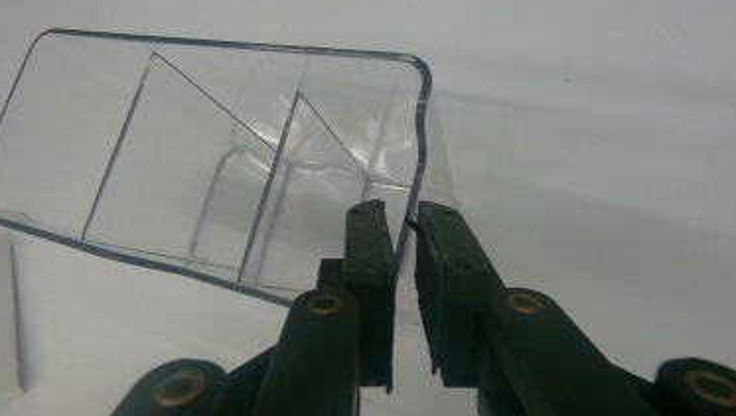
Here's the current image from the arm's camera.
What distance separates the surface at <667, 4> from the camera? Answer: About 182 mm
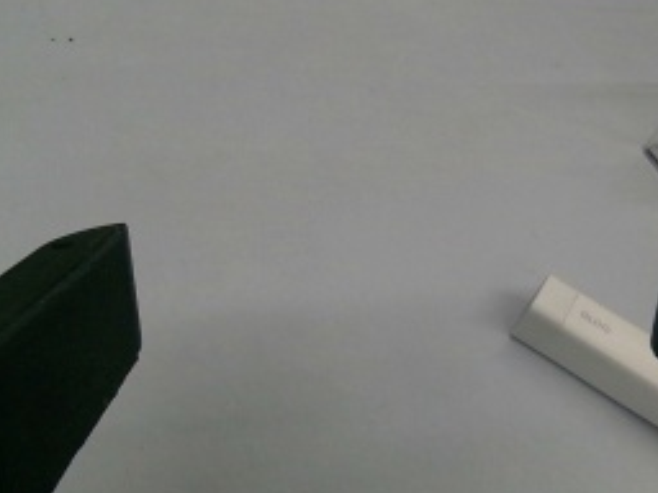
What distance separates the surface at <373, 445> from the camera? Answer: About 169 mm
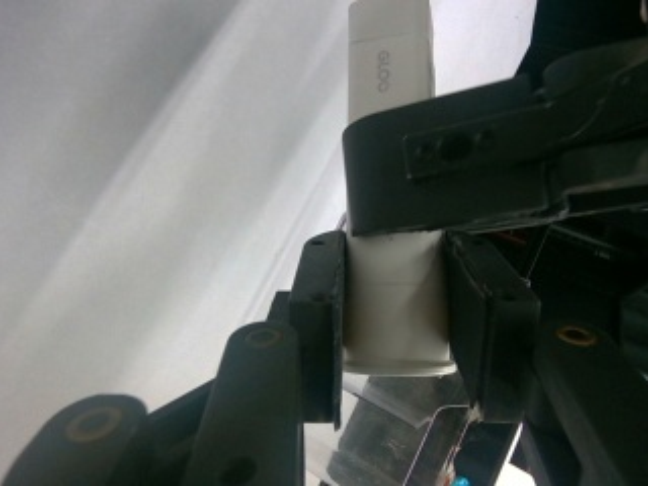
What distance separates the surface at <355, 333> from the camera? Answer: About 87 mm
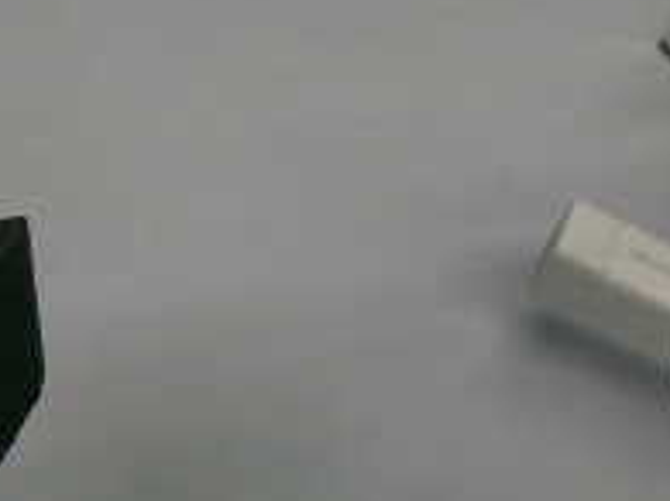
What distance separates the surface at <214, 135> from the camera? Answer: About 215 mm
